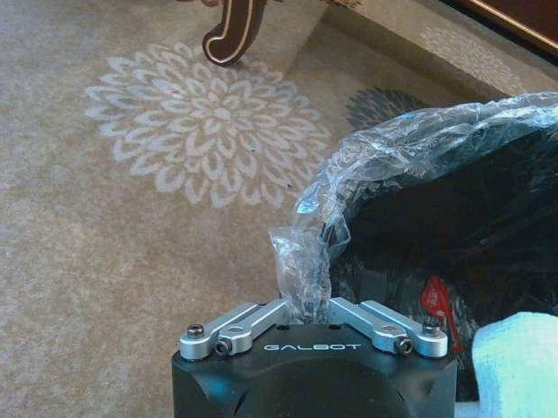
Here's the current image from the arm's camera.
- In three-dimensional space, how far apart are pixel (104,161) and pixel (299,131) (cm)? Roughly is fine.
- Approx. 37 cm.
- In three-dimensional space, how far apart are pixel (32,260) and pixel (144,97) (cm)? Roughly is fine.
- Approx. 35 cm.
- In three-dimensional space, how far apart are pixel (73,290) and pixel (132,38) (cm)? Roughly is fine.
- Approx. 54 cm.
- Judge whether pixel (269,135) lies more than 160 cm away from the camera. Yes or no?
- No.
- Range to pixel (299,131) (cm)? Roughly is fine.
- Approx. 73 cm.
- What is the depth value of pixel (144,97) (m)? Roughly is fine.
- Approx. 0.64 m.
